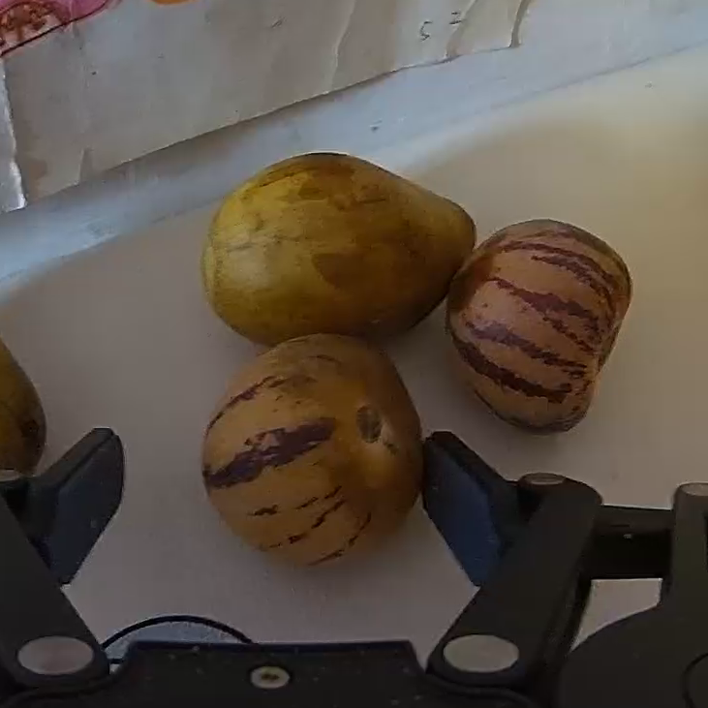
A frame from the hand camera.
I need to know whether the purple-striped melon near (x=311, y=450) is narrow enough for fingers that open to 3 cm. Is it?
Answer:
No.
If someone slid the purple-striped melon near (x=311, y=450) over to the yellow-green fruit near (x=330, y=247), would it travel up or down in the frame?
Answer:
Up.
